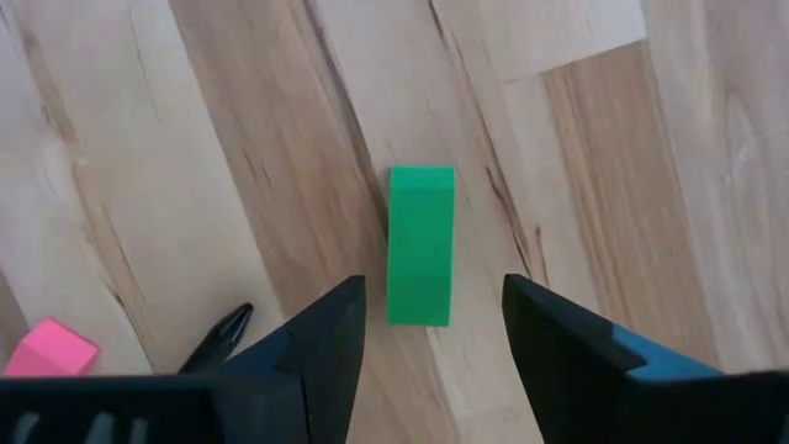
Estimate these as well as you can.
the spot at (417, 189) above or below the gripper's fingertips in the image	above
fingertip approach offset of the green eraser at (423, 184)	0.7 inches
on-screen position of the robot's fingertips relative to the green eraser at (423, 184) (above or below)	below
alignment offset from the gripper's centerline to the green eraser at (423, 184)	0.2 inches to the left and 1.0 inches up
